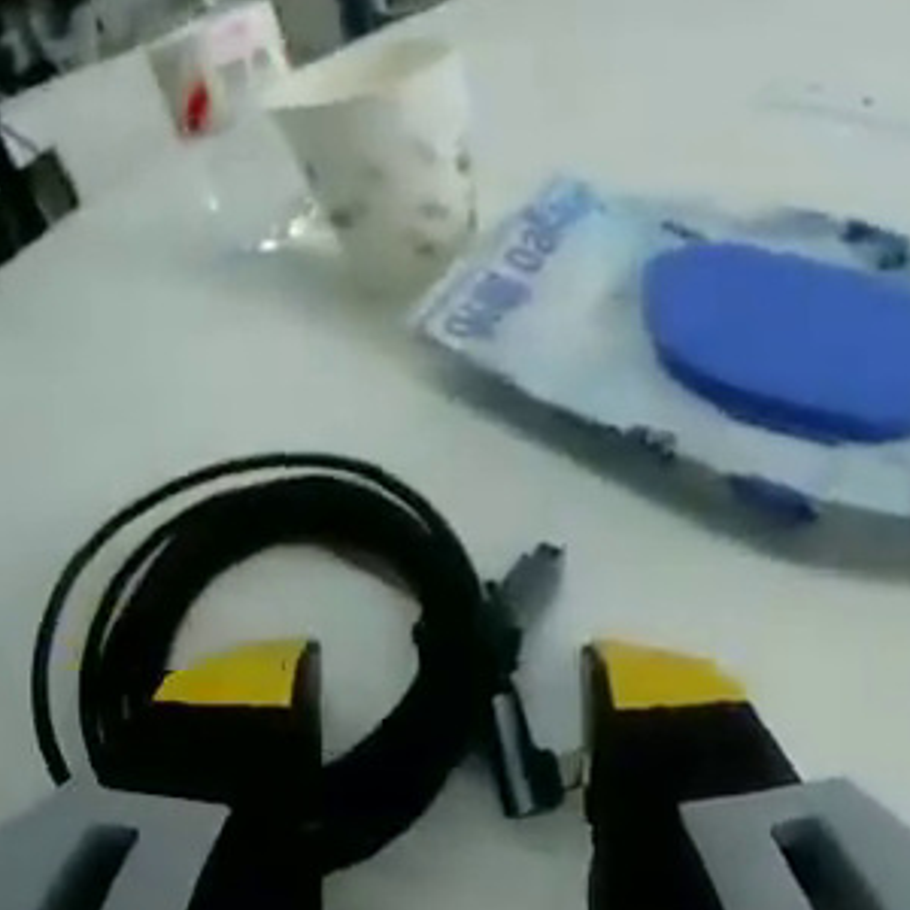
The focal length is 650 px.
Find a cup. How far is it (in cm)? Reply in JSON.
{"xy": [374, 119], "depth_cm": 18.9}
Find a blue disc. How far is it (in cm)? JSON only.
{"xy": [817, 350], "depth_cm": 15.0}
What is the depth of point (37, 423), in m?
0.236
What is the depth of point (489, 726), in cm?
10.3
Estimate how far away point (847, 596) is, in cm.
11.3
